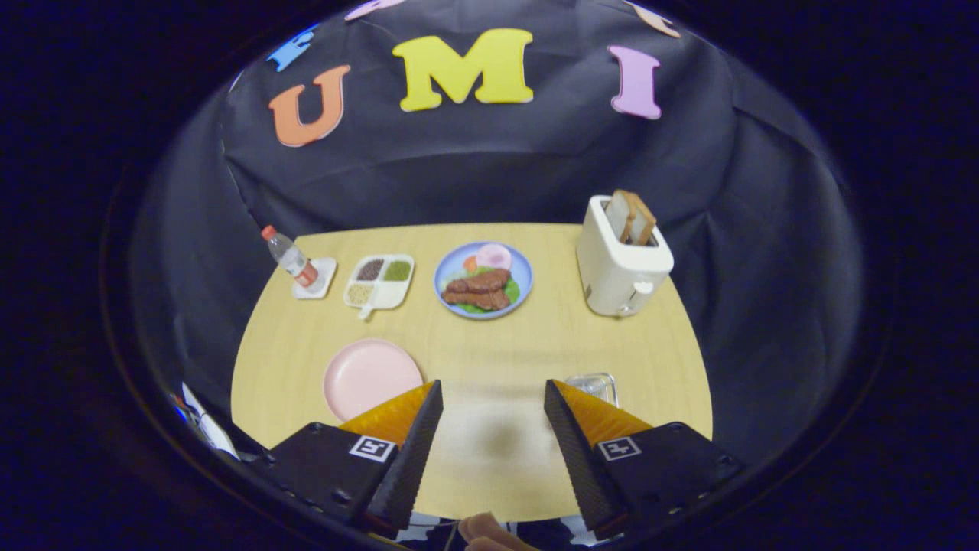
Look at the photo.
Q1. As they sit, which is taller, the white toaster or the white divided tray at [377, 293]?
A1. white toaster

